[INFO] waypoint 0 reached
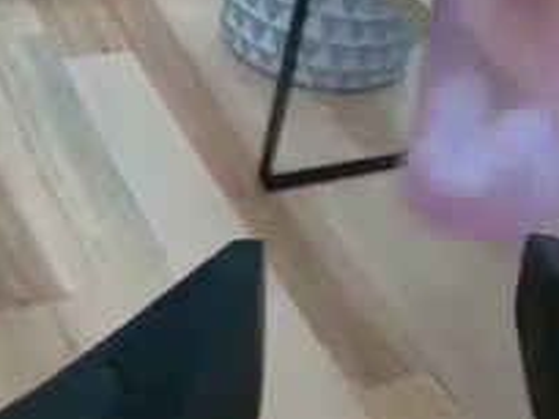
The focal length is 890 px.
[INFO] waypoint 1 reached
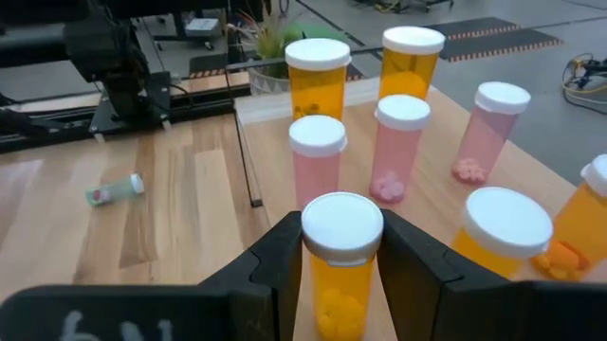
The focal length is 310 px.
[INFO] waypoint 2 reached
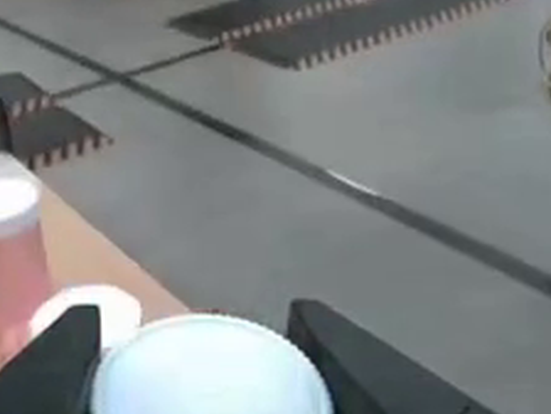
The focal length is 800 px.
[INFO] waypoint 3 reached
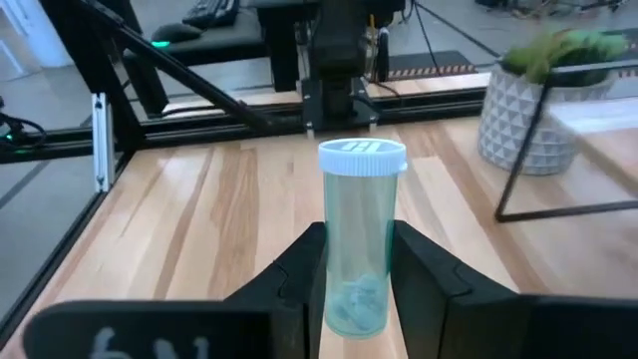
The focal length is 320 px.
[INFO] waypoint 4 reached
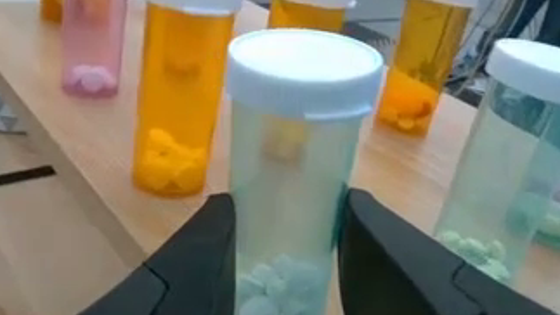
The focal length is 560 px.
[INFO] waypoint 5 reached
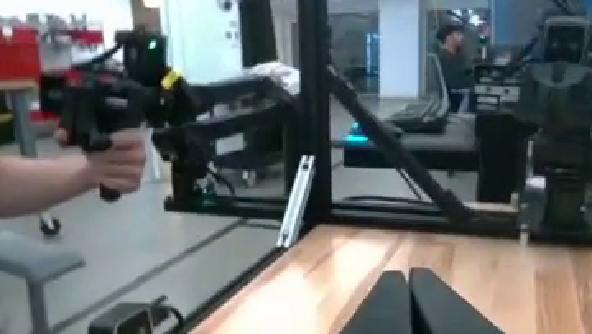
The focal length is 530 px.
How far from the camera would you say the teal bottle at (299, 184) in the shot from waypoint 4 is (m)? 0.101 metres.
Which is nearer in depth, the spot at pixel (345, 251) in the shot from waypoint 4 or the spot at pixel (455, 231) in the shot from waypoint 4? The spot at pixel (345, 251) in the shot from waypoint 4.
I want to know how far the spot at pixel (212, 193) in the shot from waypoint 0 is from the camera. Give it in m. 0.452 metres.
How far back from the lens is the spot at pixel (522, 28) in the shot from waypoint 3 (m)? 3.329 metres.
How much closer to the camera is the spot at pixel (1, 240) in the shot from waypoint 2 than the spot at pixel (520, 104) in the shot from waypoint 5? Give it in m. 0.328 metres.
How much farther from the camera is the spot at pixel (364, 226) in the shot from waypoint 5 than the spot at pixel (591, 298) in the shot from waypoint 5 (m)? 0.273 metres.
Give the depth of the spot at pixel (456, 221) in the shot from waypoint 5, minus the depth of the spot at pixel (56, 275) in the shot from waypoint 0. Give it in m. 0.356 metres.
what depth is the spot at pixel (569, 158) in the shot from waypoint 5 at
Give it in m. 0.660 metres.
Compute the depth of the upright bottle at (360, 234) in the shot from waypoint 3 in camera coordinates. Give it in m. 0.098 metres.
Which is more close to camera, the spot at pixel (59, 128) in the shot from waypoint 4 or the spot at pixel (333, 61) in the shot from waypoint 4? The spot at pixel (333, 61) in the shot from waypoint 4.
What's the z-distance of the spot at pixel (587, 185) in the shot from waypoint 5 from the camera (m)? 0.670 metres.
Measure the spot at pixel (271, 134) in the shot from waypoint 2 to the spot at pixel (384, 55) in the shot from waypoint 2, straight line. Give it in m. 0.792 metres.
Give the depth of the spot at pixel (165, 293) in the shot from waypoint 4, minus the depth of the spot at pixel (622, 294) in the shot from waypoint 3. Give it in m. -0.232 metres.
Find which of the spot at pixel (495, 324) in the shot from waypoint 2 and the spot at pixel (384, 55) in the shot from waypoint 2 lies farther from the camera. The spot at pixel (384, 55) in the shot from waypoint 2.
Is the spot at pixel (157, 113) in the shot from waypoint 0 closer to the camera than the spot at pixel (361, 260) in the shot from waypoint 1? No.
